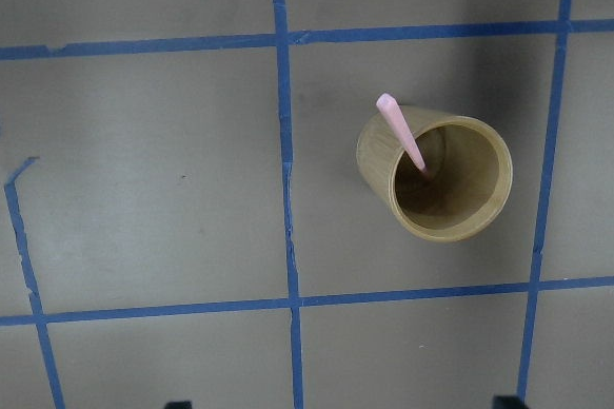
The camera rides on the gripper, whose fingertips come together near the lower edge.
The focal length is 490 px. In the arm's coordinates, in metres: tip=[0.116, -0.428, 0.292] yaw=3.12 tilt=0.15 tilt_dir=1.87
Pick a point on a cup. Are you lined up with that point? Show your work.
Cup: pixel (447, 206)
Where the gripper would land: (301, 214)
Offset right in the image ≈ 0.108 m
Offset up in the image ≈ 0.020 m
Image right, in the arm's axes = (cos(yaw), sin(yaw)) = (cos(3.12), sin(3.12)) = (-1.000, 0.022)
Image up, in the arm's axes = (-sin(yaw), cos(yaw)) = (-0.022, -1.000)
Move = offset right × image right + offset up × image up = 0.108 × (-1.000, 0.022) + 0.020 × (-0.022, -1.000) = (-0.108, -0.018) m
Target = tip + move = (0.116, -0.428) + (-0.108, -0.018) = (0.008, -0.446) m
Distance to move = √((-0.108)² + (-0.018)²) = 0.109 m
Lined up (within 0.02 m)? 0.109 ≥ 0.02, so no
